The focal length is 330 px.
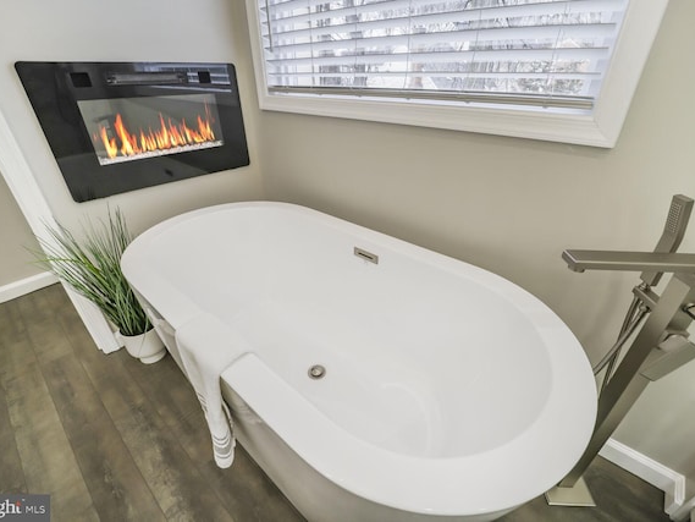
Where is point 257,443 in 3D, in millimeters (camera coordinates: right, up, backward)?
(-258, -522, -957)

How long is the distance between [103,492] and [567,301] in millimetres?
1719

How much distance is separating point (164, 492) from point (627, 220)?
1702 mm

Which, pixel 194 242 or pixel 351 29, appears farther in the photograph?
pixel 194 242

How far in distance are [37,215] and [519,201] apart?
188 cm

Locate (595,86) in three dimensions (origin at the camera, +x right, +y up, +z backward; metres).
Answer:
(0.66, 0.46, -0.86)

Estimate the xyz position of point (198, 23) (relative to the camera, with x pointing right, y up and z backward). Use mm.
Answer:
(-699, 1116, -1579)

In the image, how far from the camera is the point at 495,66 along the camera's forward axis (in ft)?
3.29

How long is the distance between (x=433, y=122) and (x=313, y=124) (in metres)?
0.67

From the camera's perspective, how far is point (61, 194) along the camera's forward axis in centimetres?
144

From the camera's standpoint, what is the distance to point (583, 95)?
877 mm

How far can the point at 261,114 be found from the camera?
1.85 m

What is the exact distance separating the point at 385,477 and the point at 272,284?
1.33 m

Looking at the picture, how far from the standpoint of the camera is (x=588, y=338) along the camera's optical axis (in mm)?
1074

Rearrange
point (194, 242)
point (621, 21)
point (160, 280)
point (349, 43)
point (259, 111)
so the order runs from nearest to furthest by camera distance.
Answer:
point (621, 21) < point (160, 280) < point (349, 43) < point (194, 242) < point (259, 111)

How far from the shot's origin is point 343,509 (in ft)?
2.22

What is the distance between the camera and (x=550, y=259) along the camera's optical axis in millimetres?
1071

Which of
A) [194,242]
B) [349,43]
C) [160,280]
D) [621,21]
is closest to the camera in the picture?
[621,21]

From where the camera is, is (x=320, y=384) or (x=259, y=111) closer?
(x=320, y=384)

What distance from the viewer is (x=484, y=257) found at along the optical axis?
1.23 meters

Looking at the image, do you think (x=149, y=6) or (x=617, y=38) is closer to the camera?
(x=617, y=38)

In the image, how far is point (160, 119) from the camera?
162 cm

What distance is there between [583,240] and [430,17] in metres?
0.86
